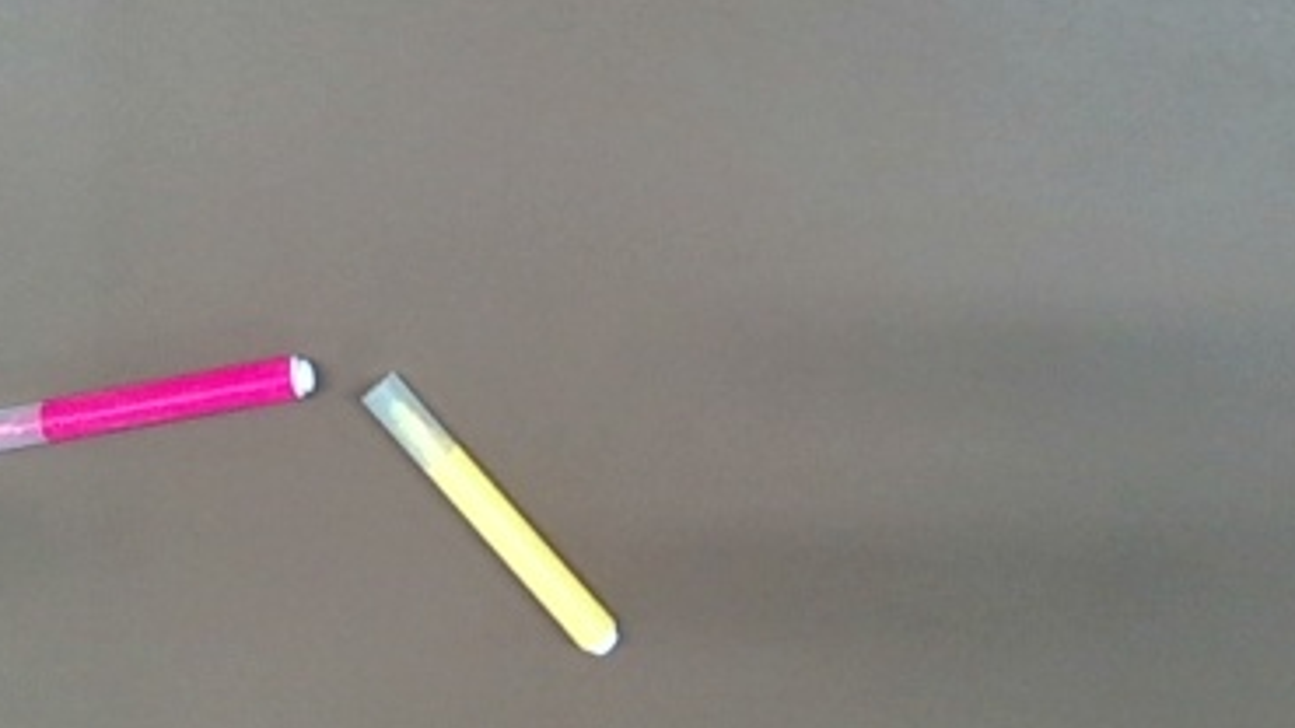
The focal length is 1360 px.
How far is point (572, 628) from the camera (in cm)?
50.6
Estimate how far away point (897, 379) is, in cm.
49.6
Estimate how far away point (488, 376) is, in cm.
49.3
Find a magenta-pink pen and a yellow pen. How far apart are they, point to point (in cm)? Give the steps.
Magenta-pink pen: at (127, 407), depth ≈ 48.6 cm
Yellow pen: at (491, 519), depth ≈ 49.6 cm
Gap across the image ≈ 13.7 cm
Depth gap = 49.6 - 48.6 = 1.0 cm
Total distance = sqrt(gap across the image^2 + depth gap^2) = sqrt(13.7^2 + 1.0^2) = 13.7 cm
